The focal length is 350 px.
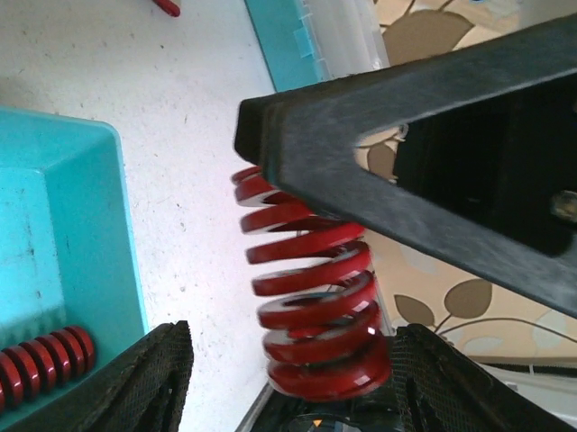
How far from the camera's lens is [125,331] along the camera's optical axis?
0.190 metres

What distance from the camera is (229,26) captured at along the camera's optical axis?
417 mm

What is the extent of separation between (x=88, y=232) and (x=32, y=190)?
49mm

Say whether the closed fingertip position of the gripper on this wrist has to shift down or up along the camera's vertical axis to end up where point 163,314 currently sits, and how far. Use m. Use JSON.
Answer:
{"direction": "down", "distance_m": 0.041}

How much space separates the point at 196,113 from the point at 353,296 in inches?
12.46

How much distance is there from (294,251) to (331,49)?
0.411 meters

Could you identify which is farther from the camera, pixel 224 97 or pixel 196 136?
pixel 224 97

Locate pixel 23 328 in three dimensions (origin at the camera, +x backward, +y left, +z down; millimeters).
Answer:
(-197, 153, 61)

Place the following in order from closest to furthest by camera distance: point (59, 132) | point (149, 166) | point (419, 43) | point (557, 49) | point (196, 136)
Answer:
point (557, 49)
point (59, 132)
point (149, 166)
point (196, 136)
point (419, 43)

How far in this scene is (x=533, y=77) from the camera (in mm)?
62

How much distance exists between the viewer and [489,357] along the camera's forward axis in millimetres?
683

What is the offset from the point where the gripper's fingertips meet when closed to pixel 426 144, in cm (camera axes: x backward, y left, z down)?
(-0.7, -3.8, -5.6)

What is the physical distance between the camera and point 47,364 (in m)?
0.179

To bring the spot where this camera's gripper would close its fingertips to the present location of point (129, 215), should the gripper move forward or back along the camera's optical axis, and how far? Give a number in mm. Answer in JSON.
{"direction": "forward", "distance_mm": 91}

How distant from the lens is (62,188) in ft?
0.686

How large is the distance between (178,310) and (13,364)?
129 millimetres

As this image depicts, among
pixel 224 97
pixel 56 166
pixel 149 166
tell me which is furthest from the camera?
pixel 224 97

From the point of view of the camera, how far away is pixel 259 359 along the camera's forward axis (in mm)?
367

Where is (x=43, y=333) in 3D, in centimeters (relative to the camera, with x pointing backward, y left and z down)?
(-20.4, 14.7, 6.6)

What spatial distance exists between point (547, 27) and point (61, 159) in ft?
0.761

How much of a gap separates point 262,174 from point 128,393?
0.161ft

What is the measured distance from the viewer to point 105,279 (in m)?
0.196

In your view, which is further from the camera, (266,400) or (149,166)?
(266,400)

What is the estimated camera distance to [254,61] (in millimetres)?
451

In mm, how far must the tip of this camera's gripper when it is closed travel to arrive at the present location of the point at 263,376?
303

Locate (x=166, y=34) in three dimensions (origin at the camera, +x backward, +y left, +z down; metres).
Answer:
(-0.329, 0.121, -0.176)

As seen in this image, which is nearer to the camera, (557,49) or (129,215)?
(557,49)
